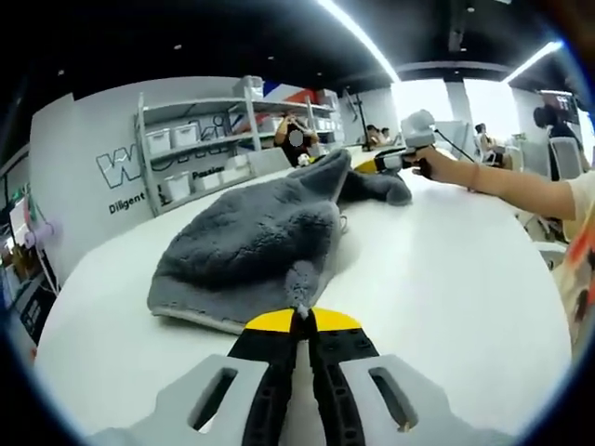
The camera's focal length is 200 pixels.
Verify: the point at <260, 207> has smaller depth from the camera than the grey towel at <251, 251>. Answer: No
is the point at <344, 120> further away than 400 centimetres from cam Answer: Yes
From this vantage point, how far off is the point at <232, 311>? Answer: 12.9 centimetres
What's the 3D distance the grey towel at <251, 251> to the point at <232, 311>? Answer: 5.1 centimetres
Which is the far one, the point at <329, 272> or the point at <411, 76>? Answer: The point at <411, 76>
